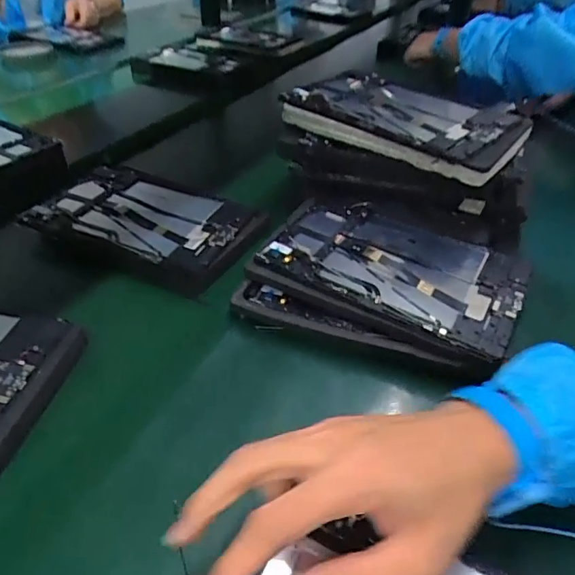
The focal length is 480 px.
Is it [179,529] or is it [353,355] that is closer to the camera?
[179,529]

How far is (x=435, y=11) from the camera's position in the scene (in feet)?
5.695

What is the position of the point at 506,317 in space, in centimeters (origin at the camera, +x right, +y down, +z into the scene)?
(19.1, 2.6, 41.9)

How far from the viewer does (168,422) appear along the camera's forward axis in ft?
1.230

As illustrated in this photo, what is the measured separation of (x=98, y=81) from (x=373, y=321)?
2.973 ft

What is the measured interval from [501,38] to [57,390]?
87.1cm

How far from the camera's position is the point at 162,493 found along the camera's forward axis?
1.074 ft

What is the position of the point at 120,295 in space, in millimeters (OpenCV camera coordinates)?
(-170, 9, 487)

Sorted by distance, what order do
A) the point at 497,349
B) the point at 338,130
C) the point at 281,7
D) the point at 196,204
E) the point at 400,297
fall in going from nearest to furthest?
the point at 497,349, the point at 400,297, the point at 338,130, the point at 196,204, the point at 281,7

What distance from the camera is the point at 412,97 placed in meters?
0.562

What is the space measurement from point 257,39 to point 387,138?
752 mm

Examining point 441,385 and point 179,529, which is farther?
point 441,385

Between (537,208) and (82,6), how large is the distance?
1.175 m

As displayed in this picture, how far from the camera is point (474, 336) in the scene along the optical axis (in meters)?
0.402

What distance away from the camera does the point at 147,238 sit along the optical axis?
53.2cm

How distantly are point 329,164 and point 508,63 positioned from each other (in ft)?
1.589

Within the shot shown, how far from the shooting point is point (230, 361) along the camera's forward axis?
1.417 feet

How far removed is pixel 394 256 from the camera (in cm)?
48.2

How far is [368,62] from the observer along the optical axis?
1464 mm

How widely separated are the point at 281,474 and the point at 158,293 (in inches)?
11.52

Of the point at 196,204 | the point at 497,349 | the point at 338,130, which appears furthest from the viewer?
the point at 196,204

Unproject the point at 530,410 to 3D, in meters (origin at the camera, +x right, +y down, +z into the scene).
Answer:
(0.143, 0.073, 0.282)

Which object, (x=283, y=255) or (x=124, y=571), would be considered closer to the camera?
(x=124, y=571)
